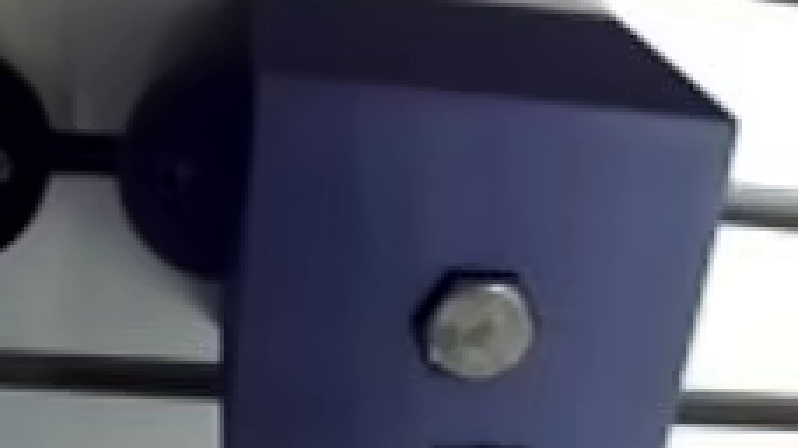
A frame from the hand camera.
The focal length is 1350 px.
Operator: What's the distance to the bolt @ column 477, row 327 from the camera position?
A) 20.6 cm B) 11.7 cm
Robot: A
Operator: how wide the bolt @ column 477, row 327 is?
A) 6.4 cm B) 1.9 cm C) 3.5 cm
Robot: B
